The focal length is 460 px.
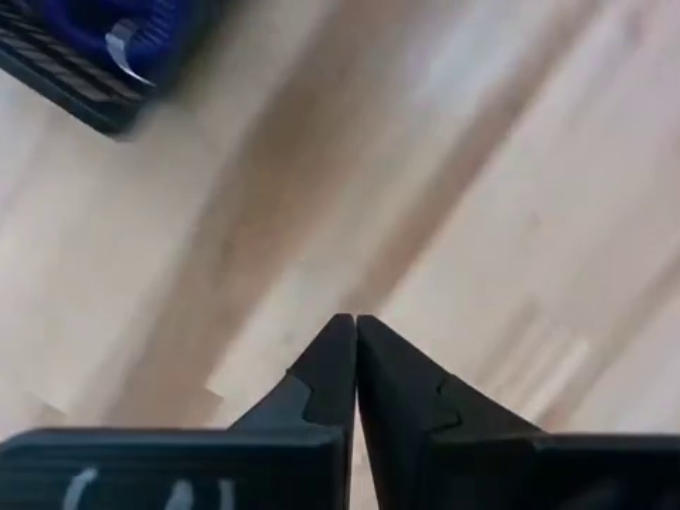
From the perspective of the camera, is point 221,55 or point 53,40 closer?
point 53,40

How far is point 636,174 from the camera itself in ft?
0.661

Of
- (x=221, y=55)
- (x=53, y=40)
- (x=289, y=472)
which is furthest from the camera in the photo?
(x=221, y=55)

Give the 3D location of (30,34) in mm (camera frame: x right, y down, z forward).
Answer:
(-105, -75, 150)

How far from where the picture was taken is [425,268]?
0.204m

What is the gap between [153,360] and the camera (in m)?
0.206

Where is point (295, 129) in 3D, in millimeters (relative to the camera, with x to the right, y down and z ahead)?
(-19, -52, 191)

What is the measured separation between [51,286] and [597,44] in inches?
10.00

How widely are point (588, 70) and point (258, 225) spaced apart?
15.2 cm

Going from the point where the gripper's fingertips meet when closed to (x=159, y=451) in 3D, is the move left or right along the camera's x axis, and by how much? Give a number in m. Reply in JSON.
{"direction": "left", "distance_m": 0.019}

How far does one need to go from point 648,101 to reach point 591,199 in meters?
0.045

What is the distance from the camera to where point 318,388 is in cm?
6.8

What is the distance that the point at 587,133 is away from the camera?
0.197 meters

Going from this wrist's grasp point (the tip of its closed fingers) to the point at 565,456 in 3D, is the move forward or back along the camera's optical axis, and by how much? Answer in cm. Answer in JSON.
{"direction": "back", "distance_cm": 7.4}

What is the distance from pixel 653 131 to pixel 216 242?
0.192m

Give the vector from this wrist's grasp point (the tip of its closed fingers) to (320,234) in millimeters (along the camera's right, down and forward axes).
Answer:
(-14, -29, 90)

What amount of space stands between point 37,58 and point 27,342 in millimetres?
128

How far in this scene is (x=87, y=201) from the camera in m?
0.192

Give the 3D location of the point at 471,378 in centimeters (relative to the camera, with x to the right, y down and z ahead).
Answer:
(6.0, 5.7, 21.4)

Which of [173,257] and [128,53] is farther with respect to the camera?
[173,257]

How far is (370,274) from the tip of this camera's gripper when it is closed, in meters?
0.095

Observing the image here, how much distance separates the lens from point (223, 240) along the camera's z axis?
198mm

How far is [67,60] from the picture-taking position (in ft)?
0.499

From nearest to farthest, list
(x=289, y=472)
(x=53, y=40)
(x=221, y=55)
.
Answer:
(x=289, y=472) < (x=53, y=40) < (x=221, y=55)

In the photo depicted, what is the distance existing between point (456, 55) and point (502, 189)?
5.8cm

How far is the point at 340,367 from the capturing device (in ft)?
0.251
